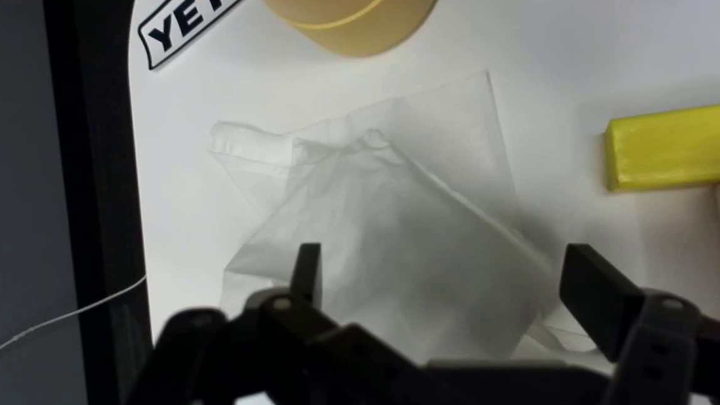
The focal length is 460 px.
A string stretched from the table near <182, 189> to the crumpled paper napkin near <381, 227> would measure 7 in.
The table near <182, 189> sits 12 in from the camera.
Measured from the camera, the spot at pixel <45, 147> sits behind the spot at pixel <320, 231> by 40 in.
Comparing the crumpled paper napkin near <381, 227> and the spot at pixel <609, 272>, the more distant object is the crumpled paper napkin near <381, 227>.
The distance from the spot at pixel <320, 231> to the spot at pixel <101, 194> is 52 in.
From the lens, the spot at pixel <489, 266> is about 7 in away.
